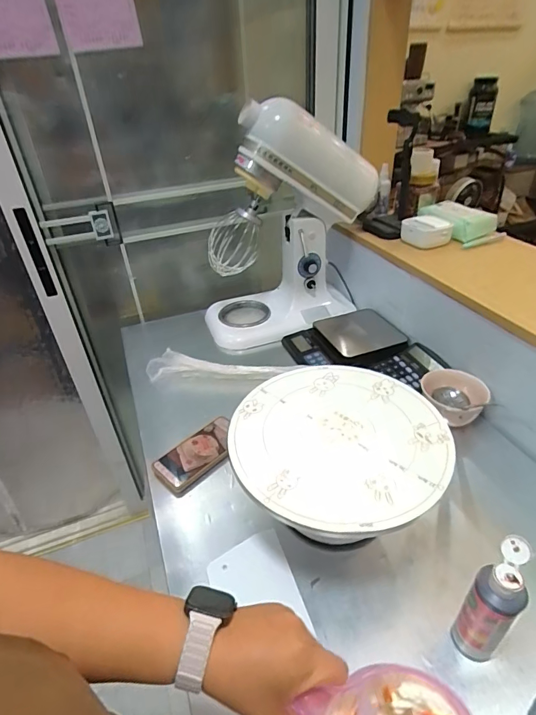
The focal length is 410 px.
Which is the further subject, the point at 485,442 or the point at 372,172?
the point at 372,172

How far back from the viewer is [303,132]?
852 millimetres

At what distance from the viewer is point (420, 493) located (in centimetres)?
46.9

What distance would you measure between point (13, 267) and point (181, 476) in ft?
2.884

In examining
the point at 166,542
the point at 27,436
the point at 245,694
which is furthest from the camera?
the point at 27,436

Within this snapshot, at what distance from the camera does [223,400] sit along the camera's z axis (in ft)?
2.999

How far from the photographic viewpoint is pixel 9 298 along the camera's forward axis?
122.4 cm

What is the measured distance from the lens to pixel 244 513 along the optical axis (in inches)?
24.28

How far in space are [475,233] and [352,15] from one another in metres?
0.542

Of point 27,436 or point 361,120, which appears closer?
point 361,120

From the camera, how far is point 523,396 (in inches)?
27.00

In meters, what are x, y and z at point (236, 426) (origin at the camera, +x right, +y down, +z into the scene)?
(-0.043, 0.096, 0.568)

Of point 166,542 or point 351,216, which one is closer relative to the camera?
point 166,542

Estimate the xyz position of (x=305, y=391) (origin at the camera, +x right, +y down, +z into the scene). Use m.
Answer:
(0.057, 0.052, 0.623)

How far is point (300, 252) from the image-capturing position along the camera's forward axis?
38.77 inches

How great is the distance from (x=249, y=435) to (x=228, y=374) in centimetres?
34.3

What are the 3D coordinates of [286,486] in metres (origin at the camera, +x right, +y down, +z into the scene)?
(0.022, 0.153, 0.487)

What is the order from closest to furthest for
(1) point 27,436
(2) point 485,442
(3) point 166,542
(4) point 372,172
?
(3) point 166,542 → (2) point 485,442 → (4) point 372,172 → (1) point 27,436

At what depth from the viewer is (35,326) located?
115.6cm

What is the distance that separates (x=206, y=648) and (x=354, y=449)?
0.938 feet

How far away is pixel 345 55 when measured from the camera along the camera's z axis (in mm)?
931

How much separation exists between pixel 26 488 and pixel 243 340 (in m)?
1.095

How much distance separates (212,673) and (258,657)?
37 millimetres
